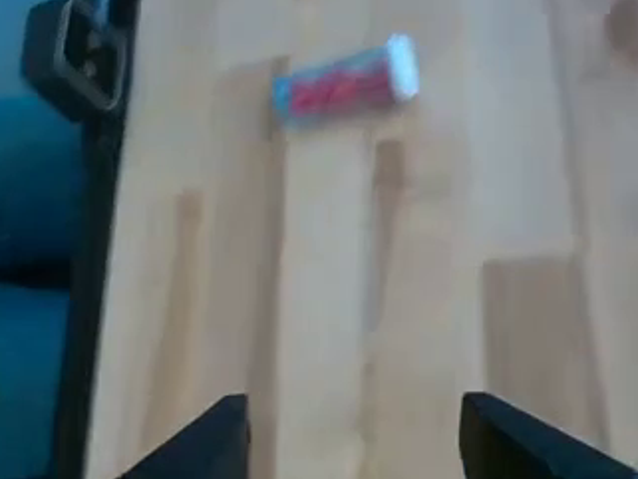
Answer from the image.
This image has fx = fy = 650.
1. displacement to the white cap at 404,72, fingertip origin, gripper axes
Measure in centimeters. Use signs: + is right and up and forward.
(3.4, 5.4, 21.3)
